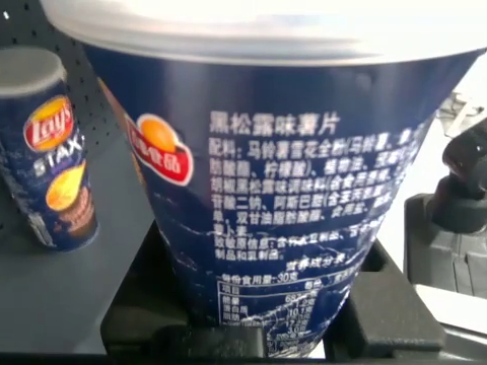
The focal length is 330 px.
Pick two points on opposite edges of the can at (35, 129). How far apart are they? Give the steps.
True size ≈ 20.7 cm
Endpoints: (1, 49), (84, 244)
Size in pixels = √((84 − 1)² + (244 − 49)²) = 212 px
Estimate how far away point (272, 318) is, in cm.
6.7
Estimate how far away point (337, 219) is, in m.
0.050
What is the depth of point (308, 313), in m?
0.068
